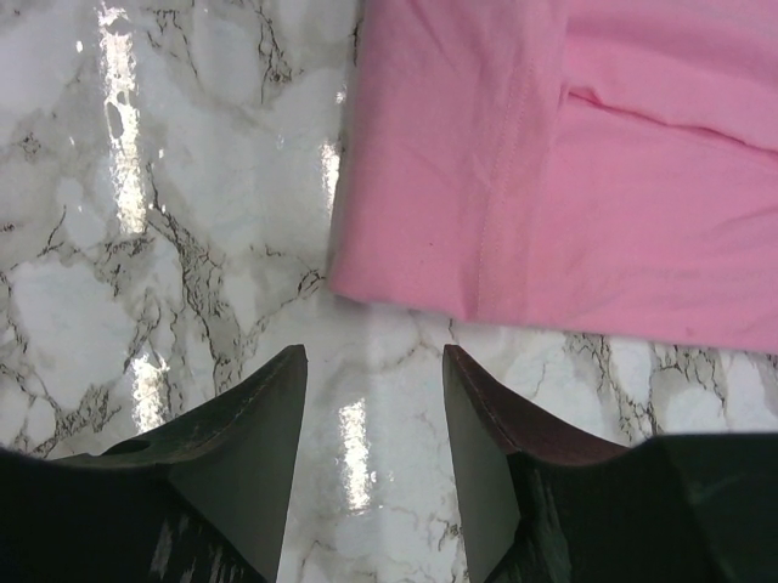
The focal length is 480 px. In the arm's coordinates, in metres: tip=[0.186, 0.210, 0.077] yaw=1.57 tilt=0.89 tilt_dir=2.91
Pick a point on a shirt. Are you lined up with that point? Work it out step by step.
Shirt: at (585, 182)
Spot straight below the gripper: (338, 337)
Gap right in the picture ≈ 0.126 m
Gap up in the picture ≈ 0.074 m
Picture right, in the arm's axes = (cos(yaw), sin(yaw)) = (cos(1.57), sin(1.57)) = (0.001, 1.000)
Picture up, in the arm's axes = (-sin(yaw), cos(yaw)) = (-1.000, 0.001)
Move = gap right × picture right + gap up × picture up = 0.126 × (0.001, 1.000) + 0.074 × (-1.000, 0.001) = (-0.074, 0.126) m
Target = tip + move = (0.186, 0.210) + (-0.074, 0.126) = (0.112, 0.336) m
Distance to move = √((-0.074)² + 0.126²) = 0.146 m
Lined up (within 0.02 m)? 0.146 ≥ 0.02, so no
